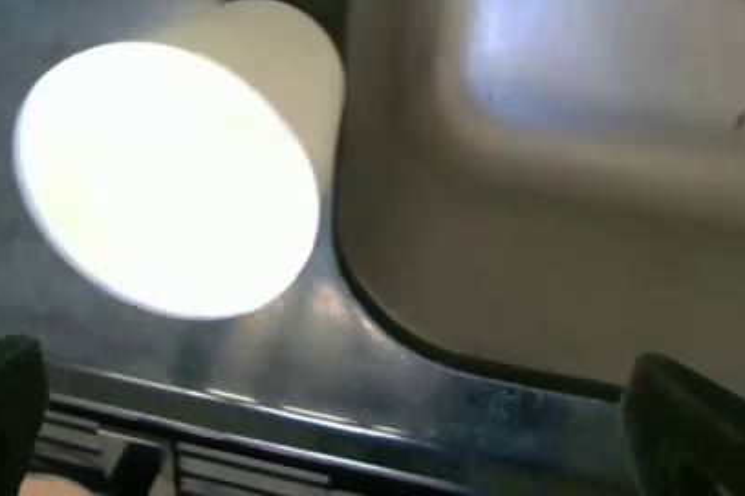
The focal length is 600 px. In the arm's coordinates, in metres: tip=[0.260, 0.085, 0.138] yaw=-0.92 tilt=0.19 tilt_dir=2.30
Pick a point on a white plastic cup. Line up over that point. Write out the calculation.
White plastic cup: pixel (202, 92)
Where the gripper would land: (415, 84)
Error right in the image ~ -0.037 m
Error up in the image ~ 0.029 m
Image right, in the arm's axes = (cos(yaw), sin(yaw)) = (cos(-0.92), sin(-0.92)) = (0.606, -0.796)
Image up, in the arm's axes = (-sin(yaw), cos(yaw)) = (0.796, 0.606)
Move = error right * image right + error up * image up = -0.037 * (0.606, -0.796) + 0.029 * (0.796, 0.606) = (0.001, 0.047) m
Goal = tip + move = (0.260, 0.085) + (0.001, 0.047) = (0.261, 0.132) m
Length of the move = sqrt(0.001**2 + 0.047**2) = 0.047 m
Lined up to begin with (within 0.02 m)? 0.047 >= 0.02, so no
